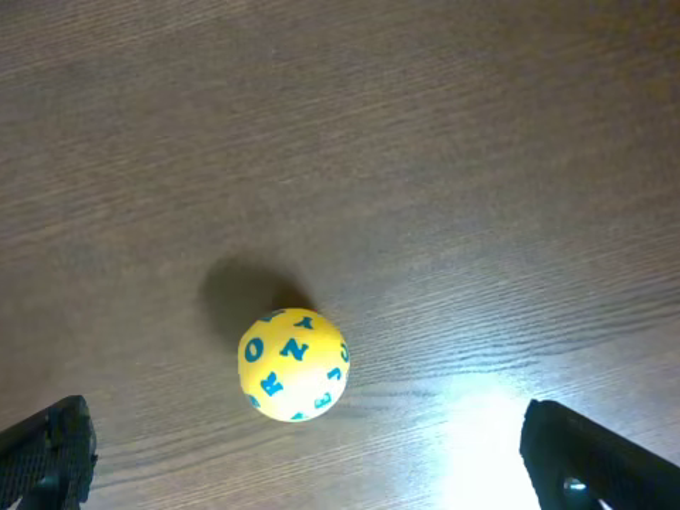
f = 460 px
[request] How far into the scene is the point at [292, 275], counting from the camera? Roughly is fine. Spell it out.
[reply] three hundred two millimetres
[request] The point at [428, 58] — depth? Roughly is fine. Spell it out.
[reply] two hundred ninety-six millimetres
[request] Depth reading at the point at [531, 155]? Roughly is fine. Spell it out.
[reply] three hundred thirteen millimetres
